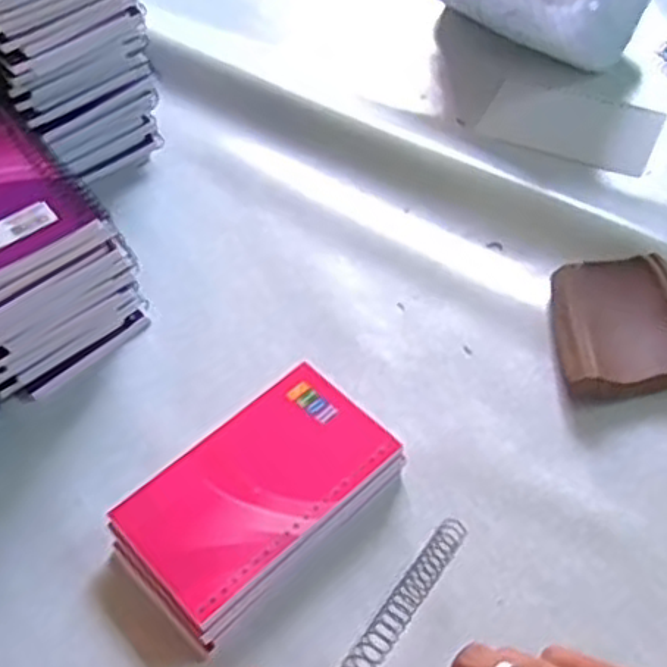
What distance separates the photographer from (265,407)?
490 mm

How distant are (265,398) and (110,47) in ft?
0.878

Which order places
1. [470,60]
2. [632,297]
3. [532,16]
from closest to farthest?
[632,297] → [532,16] → [470,60]

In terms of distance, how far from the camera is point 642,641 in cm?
41.4

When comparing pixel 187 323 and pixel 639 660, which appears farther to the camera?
pixel 187 323

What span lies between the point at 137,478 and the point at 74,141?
0.817ft

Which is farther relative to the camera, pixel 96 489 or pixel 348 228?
pixel 348 228

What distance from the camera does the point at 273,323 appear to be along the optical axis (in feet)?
1.818

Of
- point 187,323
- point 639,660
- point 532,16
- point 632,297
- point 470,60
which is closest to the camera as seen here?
point 639,660

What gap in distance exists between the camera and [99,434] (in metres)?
0.518

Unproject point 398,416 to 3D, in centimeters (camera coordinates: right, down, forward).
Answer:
(3.8, 4.7, 50.5)

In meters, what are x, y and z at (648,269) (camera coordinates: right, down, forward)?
(0.193, -0.039, 0.523)

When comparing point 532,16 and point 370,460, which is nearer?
point 370,460

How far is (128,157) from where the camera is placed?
2.172ft

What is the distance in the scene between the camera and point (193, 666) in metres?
0.429

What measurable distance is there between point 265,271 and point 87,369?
4.93 inches

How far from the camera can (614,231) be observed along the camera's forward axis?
1.828 ft

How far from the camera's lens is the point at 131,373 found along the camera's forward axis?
1.778ft

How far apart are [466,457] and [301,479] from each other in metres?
0.092

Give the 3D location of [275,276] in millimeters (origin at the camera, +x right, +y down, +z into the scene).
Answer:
(-37, -37, 579)

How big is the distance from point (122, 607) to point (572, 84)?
49.4 centimetres

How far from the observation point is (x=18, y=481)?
0.505 m

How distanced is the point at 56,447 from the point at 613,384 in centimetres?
31.3
